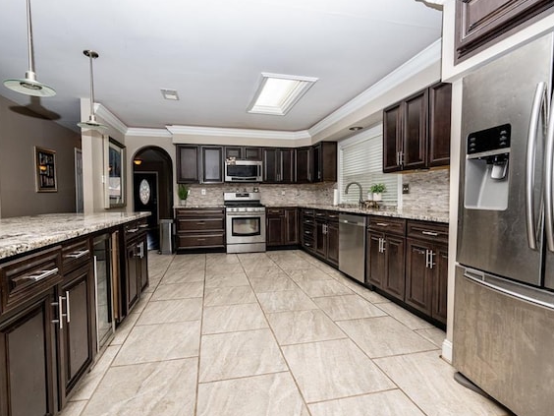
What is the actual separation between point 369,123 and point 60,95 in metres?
4.25

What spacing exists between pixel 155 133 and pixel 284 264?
3.71 meters

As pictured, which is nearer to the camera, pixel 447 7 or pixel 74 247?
pixel 74 247

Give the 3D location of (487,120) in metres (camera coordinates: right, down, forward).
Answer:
(1.08, -0.45, 1.45)

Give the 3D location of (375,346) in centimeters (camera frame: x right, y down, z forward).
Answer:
(71, 99, 205)

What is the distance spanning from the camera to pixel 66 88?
3509mm

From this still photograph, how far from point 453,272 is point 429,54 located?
198 centimetres

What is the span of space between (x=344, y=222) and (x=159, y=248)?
378 cm

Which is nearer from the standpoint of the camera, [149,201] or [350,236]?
[350,236]

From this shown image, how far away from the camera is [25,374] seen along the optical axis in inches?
42.5

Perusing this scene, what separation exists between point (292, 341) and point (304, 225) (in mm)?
3375

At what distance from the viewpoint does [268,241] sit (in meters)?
5.57

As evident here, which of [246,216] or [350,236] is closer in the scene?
[350,236]

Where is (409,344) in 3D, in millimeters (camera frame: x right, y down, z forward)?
(957, 988, 2084)

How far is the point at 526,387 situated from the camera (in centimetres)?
129

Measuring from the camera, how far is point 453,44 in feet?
5.79

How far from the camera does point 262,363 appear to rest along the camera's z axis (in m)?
1.85

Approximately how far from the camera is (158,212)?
9.33 meters

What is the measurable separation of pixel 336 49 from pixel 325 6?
62 centimetres

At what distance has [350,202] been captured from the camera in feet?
16.7

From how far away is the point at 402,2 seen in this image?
1.95m

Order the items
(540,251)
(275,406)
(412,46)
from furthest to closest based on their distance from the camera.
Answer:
(412,46) → (275,406) → (540,251)

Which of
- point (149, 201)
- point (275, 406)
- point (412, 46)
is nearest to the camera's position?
point (275, 406)
